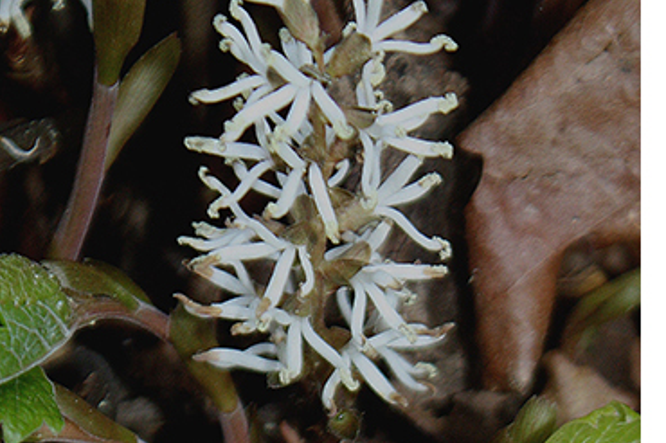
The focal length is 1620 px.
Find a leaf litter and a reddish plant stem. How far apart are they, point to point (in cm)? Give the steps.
Leaf litter: pixel (553, 175), depth ≈ 18.1 cm
Reddish plant stem: pixel (87, 175), depth ≈ 17.9 cm
Offset across the image ≈ 5.2 cm
Depth offset = 18.1 - 17.9 = 0.2 cm
Straight-line distance = sqrt(offset across the image^2 + depth offset^2) = sqrt(5.2^2 + 0.2^2) = 5.2 cm
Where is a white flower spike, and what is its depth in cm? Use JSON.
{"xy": [319, 188], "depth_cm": 16.5}
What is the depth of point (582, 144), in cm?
17.9
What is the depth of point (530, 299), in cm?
18.3
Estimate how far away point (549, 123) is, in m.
0.179
